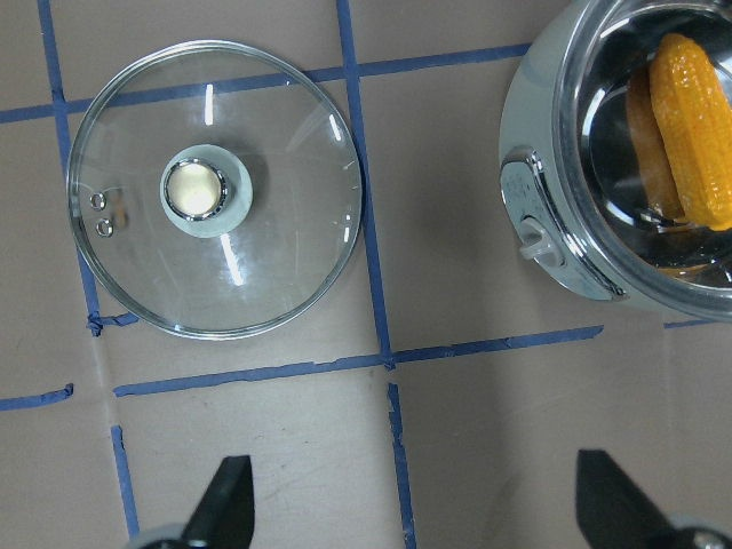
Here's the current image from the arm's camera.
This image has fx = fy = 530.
The corn seen at (654, 168), left of the hand or right of it? Answer in JSON.
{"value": "right"}
Find the distance between the corn seen at (654, 168) and the camera. Answer in inches. Round it. Answer in JSON.
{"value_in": 15}
